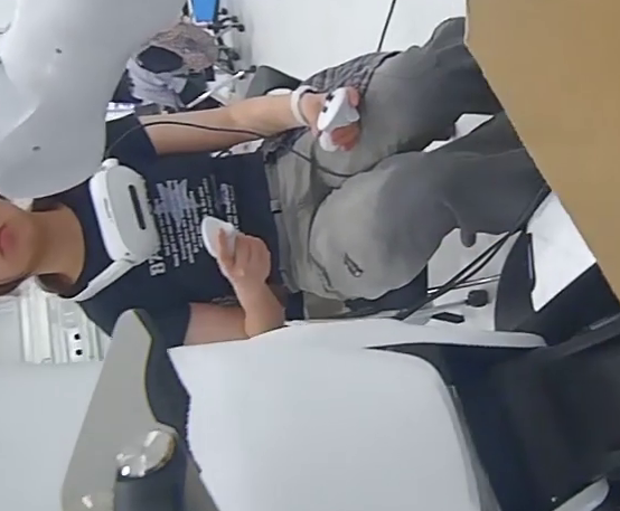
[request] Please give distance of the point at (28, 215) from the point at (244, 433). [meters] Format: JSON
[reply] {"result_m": 0.764}
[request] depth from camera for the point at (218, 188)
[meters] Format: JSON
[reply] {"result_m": 1.072}
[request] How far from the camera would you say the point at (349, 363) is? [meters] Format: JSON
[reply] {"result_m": 0.359}
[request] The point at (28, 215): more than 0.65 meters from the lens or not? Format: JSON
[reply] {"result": true}
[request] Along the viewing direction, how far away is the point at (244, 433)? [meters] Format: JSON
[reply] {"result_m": 0.306}
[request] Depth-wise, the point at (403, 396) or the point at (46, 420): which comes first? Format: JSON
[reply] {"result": "point at (46, 420)"}
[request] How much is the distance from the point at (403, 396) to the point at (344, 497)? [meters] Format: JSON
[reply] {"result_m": 0.078}
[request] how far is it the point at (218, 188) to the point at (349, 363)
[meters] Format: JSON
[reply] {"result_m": 0.765}
